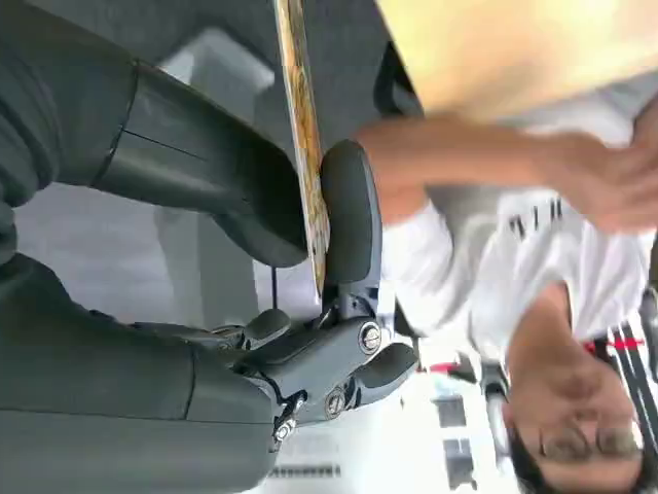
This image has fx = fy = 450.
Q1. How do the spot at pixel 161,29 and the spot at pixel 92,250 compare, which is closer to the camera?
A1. the spot at pixel 161,29

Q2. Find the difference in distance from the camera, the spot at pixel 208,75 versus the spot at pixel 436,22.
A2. 95 cm

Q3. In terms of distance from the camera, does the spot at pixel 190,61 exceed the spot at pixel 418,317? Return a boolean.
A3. true

